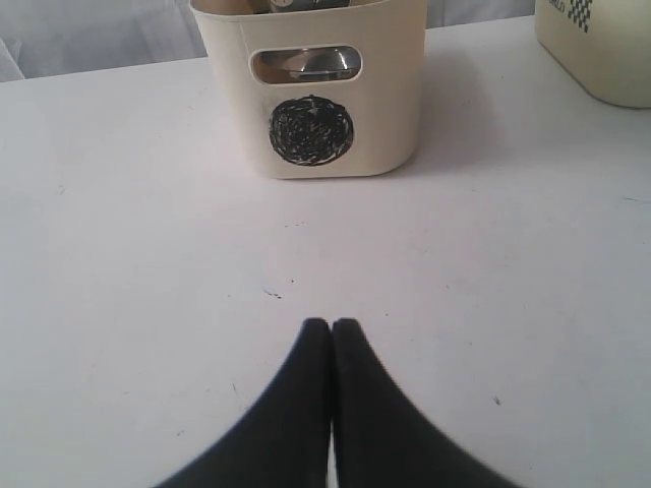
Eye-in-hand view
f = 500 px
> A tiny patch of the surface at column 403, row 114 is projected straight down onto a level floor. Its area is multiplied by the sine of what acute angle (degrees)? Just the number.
6
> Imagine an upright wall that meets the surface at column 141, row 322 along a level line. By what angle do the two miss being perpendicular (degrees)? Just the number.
0
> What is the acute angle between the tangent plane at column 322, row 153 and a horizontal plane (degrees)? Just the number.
83
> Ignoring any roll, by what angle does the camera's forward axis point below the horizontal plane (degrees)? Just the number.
41
